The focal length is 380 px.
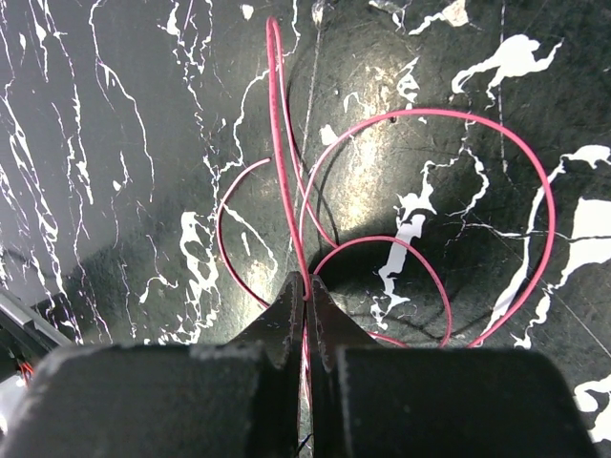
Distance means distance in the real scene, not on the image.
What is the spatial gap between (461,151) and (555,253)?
0.04 m

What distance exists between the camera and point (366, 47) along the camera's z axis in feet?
0.35

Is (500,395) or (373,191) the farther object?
(373,191)

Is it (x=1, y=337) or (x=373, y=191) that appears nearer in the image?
(x=373, y=191)

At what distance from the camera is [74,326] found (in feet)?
1.06

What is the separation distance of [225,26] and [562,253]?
0.419 feet

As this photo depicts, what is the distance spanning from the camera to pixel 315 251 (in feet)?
0.48

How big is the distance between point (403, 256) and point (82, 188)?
198 millimetres

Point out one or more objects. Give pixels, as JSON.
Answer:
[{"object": "red cable", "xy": [280, 143]}]

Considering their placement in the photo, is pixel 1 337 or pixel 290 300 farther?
pixel 1 337

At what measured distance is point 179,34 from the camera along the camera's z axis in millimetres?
140

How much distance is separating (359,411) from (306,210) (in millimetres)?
112

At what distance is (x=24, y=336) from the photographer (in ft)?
1.32

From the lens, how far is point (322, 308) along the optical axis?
0.10m

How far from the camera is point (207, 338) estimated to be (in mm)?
213

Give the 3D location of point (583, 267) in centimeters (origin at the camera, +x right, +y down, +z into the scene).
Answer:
(7.3, 0.9, 9.9)

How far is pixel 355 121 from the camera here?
0.384 feet

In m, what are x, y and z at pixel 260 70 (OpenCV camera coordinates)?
(-0.017, -0.056, 0.128)
